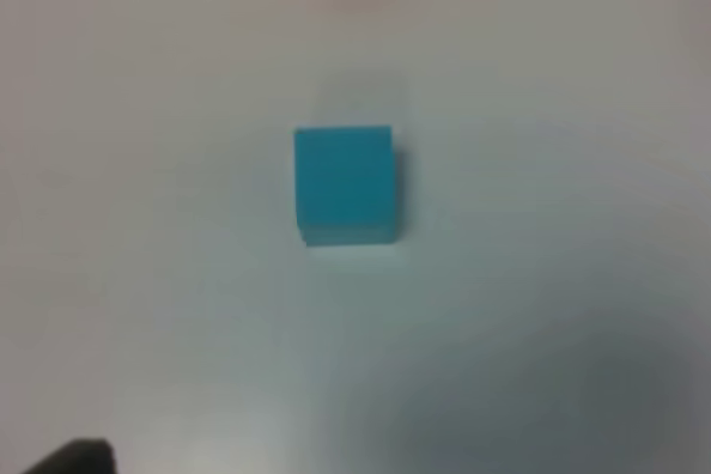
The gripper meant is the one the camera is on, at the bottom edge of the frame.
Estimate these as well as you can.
To aim at the blue cube, where should the TCP go, across and up or down? No need to be exact. Left 14 mm, then up 5 mm.
From the tips of the fingers, how far forward along the approach axis is the blue cube? No need to be exact. 198 mm.
